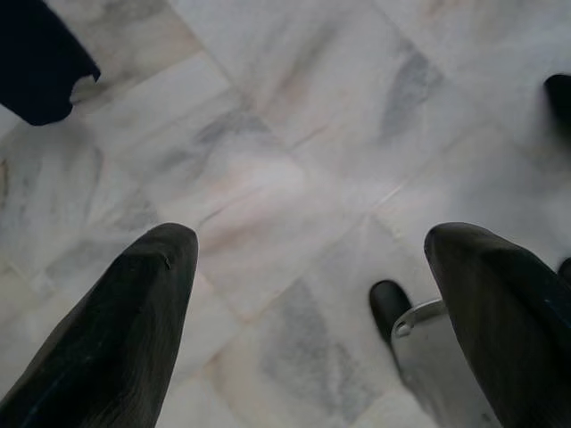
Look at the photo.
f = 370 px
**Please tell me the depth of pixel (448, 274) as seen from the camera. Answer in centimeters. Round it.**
9

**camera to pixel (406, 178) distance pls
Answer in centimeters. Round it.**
65

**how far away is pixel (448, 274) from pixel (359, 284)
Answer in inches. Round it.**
22

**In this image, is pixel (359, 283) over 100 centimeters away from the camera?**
No.

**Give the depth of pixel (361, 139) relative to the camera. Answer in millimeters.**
672

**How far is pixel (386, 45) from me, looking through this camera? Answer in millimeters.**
694

